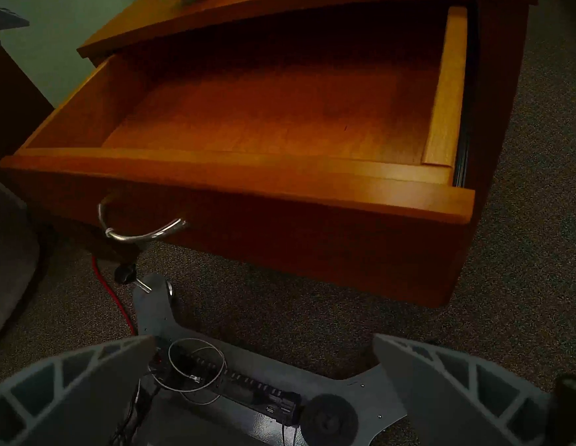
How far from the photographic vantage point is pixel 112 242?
2.972 ft

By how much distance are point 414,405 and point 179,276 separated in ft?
2.975

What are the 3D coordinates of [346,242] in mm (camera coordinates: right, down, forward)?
(32, 10, 178)

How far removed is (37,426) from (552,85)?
1404 millimetres

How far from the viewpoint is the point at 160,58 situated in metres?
0.495

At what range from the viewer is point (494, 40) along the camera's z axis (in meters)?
0.254

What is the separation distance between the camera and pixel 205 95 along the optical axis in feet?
1.379

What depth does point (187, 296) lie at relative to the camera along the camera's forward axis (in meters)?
0.863

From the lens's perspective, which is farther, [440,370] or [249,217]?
[249,217]

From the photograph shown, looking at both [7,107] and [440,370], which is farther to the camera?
[7,107]

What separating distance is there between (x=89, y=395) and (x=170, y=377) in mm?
554

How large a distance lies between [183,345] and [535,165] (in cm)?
99.7

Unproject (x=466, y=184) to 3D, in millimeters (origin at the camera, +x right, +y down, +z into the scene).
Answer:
(220, -50, 393)

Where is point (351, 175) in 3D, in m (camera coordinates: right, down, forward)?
(0.031, -0.023, 0.159)

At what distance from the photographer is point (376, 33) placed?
39.5cm

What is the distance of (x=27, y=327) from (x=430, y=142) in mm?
1316

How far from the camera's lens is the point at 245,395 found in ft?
1.651

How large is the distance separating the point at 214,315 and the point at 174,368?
0.261m

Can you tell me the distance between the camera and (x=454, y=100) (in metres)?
0.177

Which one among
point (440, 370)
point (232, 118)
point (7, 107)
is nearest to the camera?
point (440, 370)

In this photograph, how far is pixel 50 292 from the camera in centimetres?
101.2

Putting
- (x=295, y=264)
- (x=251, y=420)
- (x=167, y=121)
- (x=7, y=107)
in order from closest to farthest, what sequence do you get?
(x=295, y=264), (x=167, y=121), (x=251, y=420), (x=7, y=107)
